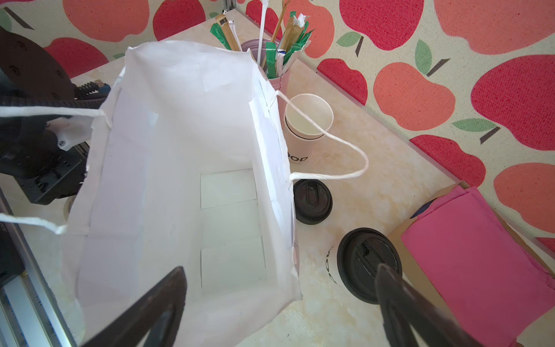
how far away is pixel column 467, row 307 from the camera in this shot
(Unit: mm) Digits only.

310

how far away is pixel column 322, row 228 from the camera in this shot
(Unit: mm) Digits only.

391

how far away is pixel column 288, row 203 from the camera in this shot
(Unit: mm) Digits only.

164

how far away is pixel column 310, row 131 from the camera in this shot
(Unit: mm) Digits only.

352

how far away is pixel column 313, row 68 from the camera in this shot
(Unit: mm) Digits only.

623

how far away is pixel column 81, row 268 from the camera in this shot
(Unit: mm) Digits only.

139

